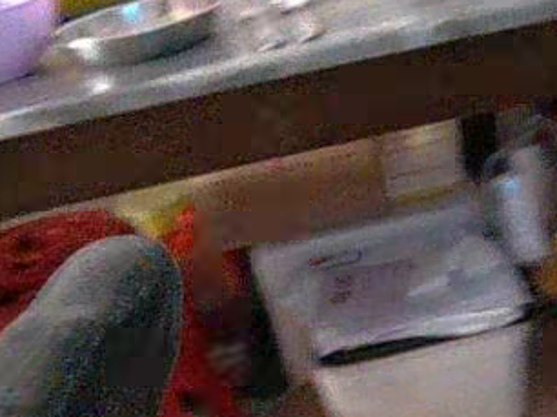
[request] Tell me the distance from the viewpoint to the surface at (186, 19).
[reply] about 635 mm
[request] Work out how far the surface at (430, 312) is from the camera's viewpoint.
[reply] about 970 mm
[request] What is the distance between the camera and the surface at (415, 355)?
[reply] about 977 mm
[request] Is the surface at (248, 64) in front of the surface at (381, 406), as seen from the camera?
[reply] yes
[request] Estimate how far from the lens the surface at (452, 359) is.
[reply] about 983 mm
